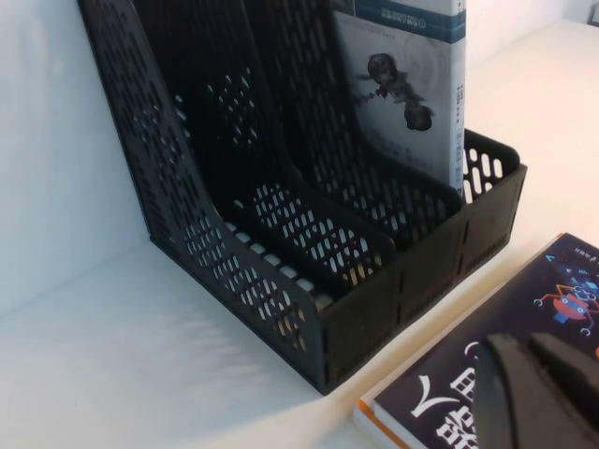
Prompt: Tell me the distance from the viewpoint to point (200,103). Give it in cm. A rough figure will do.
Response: ~58 centimeters

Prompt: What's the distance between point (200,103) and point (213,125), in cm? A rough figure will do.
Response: ~3 centimeters

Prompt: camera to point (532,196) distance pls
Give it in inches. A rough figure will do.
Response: ~24 inches

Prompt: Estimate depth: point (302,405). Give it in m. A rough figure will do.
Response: ~0.44 meters

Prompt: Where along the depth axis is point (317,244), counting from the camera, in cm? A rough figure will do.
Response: ~56 centimeters

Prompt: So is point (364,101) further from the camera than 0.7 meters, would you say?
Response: Nope

